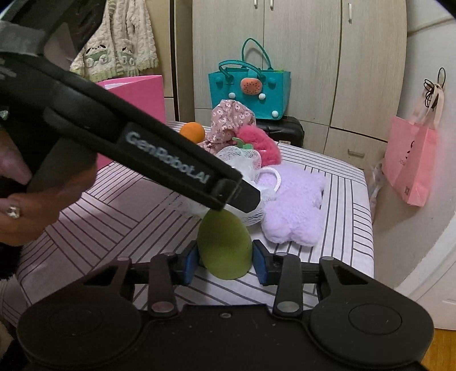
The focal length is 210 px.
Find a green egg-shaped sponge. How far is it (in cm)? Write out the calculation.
Pixel: (224, 240)
Endpoints: (198, 246), (251, 242)
Span in the image = √((251 - 198)² + (246 - 242)²) = 53 px
True span ≈ 3.4 cm
Depth = focal length × true span / span in the image = 210 × 3.4 / 53 = 13.5 cm
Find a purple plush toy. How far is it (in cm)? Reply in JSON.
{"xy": [293, 217], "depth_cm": 16.2}
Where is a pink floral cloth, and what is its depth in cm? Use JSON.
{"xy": [230, 115], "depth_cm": 22.8}
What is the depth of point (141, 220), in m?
0.198
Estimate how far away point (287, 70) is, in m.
0.812
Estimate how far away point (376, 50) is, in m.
0.590
